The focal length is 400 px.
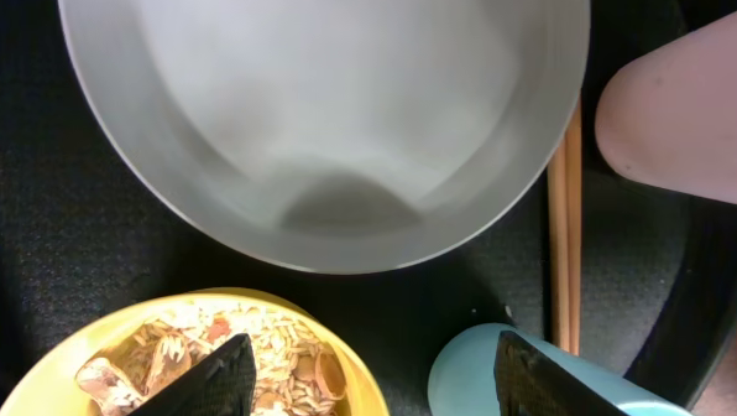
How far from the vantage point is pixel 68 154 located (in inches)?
5.91

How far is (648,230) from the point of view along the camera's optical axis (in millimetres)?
199

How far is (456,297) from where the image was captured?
18.5cm

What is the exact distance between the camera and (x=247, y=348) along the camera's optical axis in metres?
0.090

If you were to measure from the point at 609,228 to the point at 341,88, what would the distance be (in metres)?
0.146

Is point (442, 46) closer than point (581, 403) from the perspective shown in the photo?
No

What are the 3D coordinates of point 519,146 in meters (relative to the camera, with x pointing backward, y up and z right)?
(-0.172, 0.026, 0.066)

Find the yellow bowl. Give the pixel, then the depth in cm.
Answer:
(56, 373), 11.7 cm

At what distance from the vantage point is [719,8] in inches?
7.23

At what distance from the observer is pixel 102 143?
0.152 meters

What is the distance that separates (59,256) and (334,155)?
0.366 ft

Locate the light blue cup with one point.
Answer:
[477, 373]

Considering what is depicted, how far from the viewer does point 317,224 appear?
0.168 meters

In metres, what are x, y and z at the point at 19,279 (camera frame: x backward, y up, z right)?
(-0.152, -0.027, -0.131)

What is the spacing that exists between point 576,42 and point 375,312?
14.2 centimetres

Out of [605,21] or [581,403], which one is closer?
[581,403]

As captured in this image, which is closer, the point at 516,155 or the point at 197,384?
the point at 197,384

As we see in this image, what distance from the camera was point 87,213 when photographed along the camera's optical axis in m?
0.154

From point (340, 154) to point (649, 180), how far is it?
13.1cm
